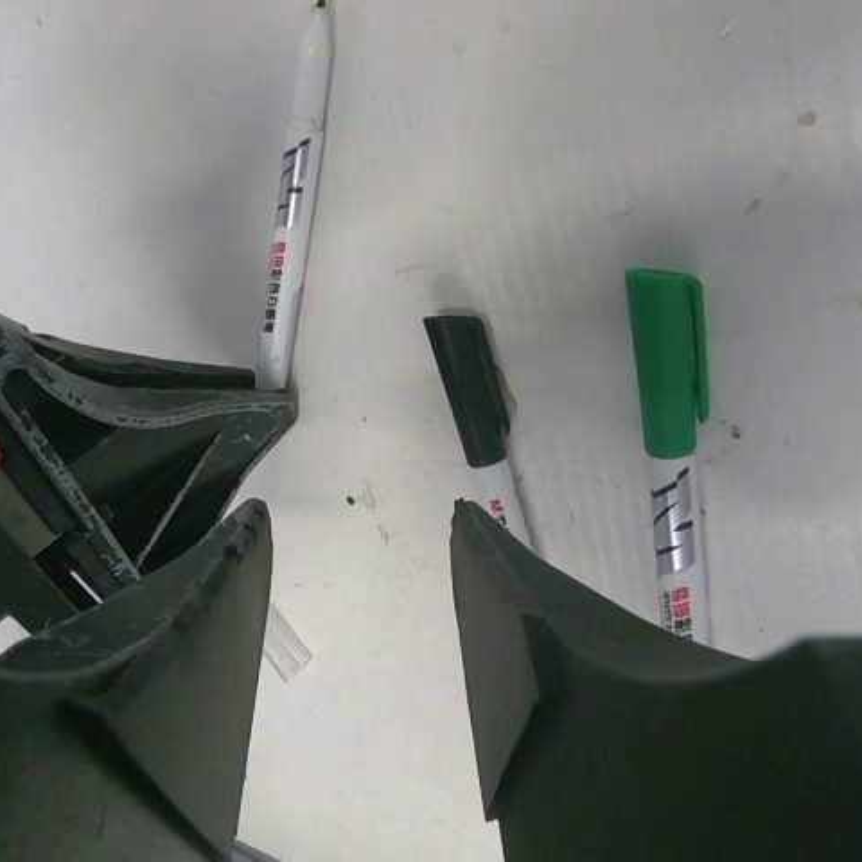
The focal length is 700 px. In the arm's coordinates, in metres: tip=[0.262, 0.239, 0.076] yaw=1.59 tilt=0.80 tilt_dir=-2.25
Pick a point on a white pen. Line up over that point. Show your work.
White pen: at (460, 342)
Spot straight below the gripper: (478, 446)
Offset right in the picture ~ -0.007 m
Offset up in the picture ~ 0.026 m
Picture right, in the arm's axes = (cos(yaw), sin(yaw)) = (cos(1.59), sin(1.59)) = (-0.019, 1.000)
Picture up, in the arm's axes = (-sin(yaw), cos(yaw)) = (-1.000, -0.019)
Move = offset right * picture right + offset up * picture up = -0.007 * (-0.019, 1.000) + 0.026 * (-1.000, -0.019) = (-0.026, -0.007) m
Target = tip + move = (0.262, 0.239) + (-0.026, -0.007) = (0.236, 0.232) m
Length of the move = sqrt((-0.026)**2 + (-0.007)**2) = 0.027 m
Lined up before moving (within 0.02 m)? 0.027 >= 0.02, so no
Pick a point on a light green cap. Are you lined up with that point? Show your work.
Light green cap: at (667, 306)
Spot straight below the gripper: (478, 446)
Offset right in the picture ~ 0.042 m
Offset up in the picture ~ 0.043 m
Picture right, in the arm's axes = (cos(yaw), sin(yaw)) = (cos(1.59), sin(1.59)) = (-0.019, 1.000)
Picture up, in the arm's axes = (-sin(yaw), cos(yaw)) = (-1.000, -0.019)
Move = offset right * picture right + offset up * picture up = 0.042 * (-0.019, 1.000) + 0.043 * (-1.000, -0.019) = (-0.044, 0.041) m
Target = tip + move = (0.262, 0.239) + (-0.044, 0.041) = (0.218, 0.280) m
Length of the move = sqrt((-0.044)**2 + 0.041**2) = 0.060 m
Lined up (within 0.02 m)? 0.060 >= 0.02, so no
